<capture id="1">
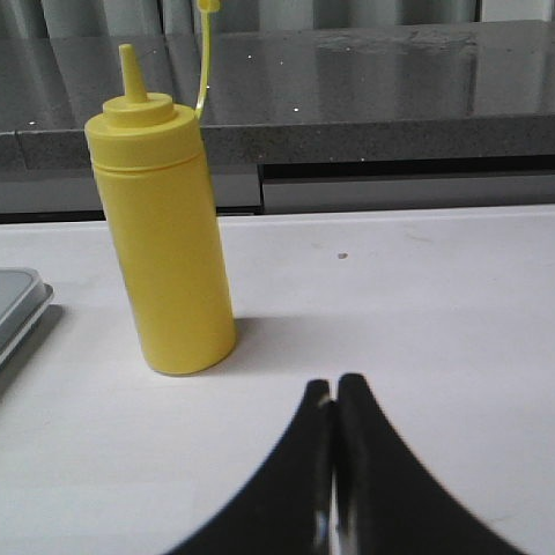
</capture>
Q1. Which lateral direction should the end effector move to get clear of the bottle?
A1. Right.

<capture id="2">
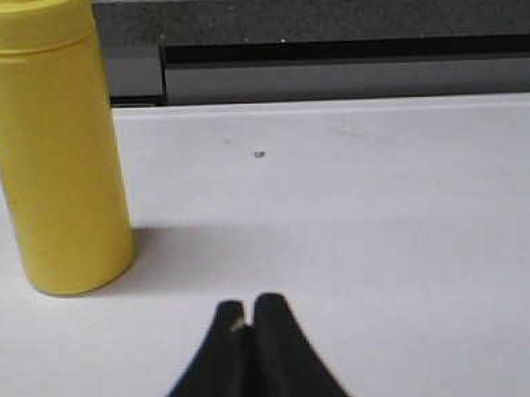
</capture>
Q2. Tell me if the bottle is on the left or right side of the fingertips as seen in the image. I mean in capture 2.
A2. Left.

